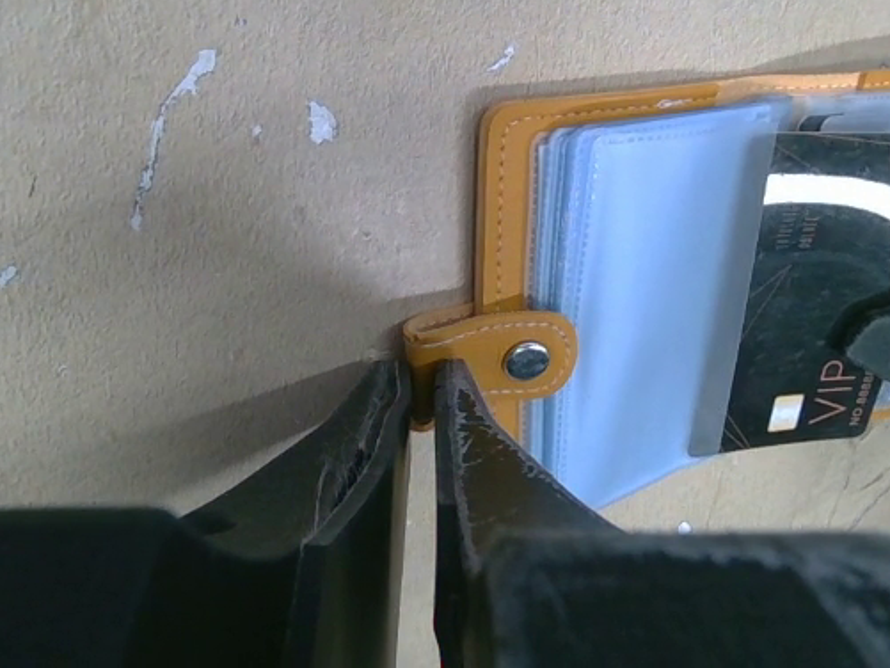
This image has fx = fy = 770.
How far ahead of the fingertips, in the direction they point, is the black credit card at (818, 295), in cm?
3.5 cm along the approach axis.
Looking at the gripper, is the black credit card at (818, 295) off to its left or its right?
Right, I think.
